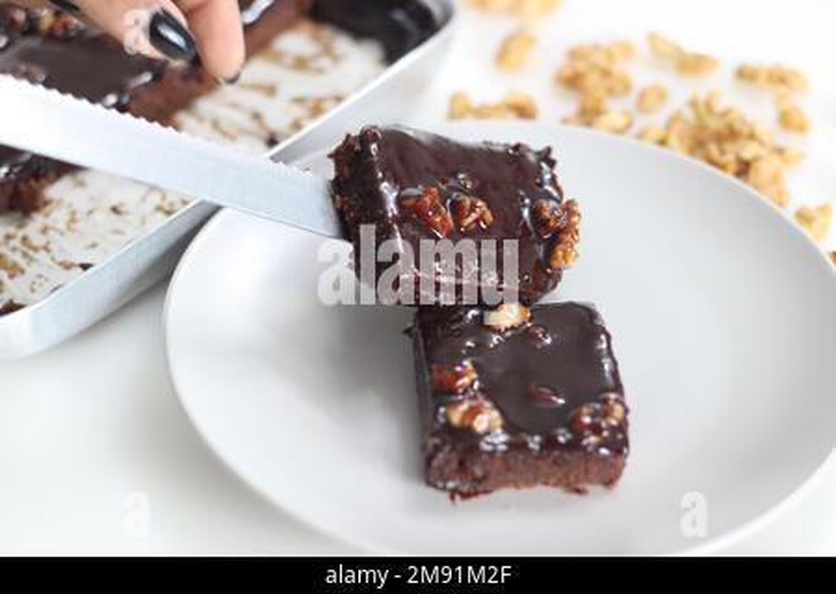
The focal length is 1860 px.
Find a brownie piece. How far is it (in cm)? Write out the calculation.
Position in the image: (454, 212)
Opposite edges: (335, 180), (574, 247)
Apparent size = √((574 − 335)² + (247 − 180)²) = 248 px
True size ≈ 6.0 cm
Distance = focal length × true size ÷ apparent size = 1860 × 6.0 ÷ 248 = 45.0 cm
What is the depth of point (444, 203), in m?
0.44
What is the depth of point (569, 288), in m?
0.48
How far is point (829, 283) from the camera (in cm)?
46.8
